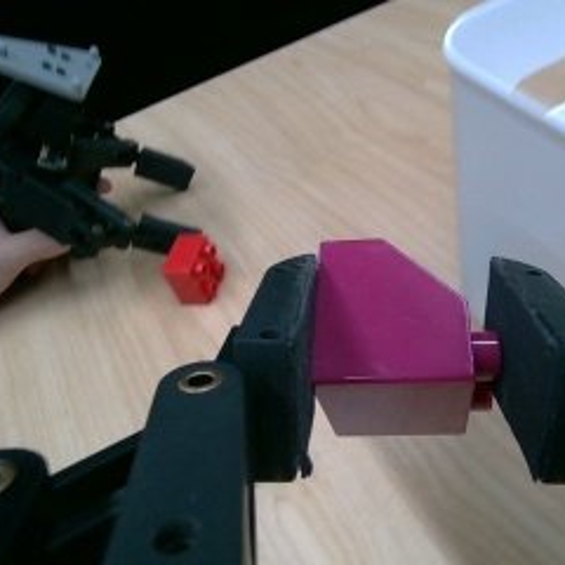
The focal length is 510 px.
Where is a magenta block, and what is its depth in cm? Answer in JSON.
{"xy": [389, 342], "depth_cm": 9.7}
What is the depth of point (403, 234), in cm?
33.2
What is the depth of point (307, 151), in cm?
41.3
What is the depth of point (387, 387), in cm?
9.4
